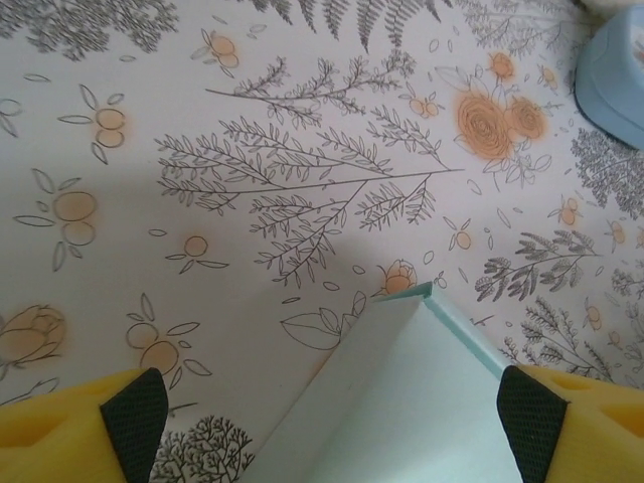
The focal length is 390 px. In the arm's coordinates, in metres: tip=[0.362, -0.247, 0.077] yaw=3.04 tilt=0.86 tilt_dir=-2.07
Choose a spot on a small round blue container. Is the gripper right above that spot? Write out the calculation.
Small round blue container: pixel (609, 79)
Going straight down, the gripper lands at: (266, 381)
Gap right in the image ≈ 0.216 m
Gap up in the image ≈ 0.182 m
Image right, in the arm's axes = (cos(yaw), sin(yaw)) = (cos(3.04), sin(3.04)) = (-0.995, 0.101)
Image up, in the arm's axes = (-sin(yaw), cos(yaw)) = (-0.101, -0.995)
Move = gap right × image right + gap up × image up = 0.216 × (-0.995, 0.101) + 0.182 × (-0.101, -0.995) = (-0.233, -0.159) m
Target = tip + move = (0.362, -0.247) + (-0.233, -0.159) = (0.129, -0.406) m
Distance to move = √((-0.233)² + (-0.159)²) = 0.282 m
Lined up (within 0.02 m)? 0.282 ≥ 0.02, so no
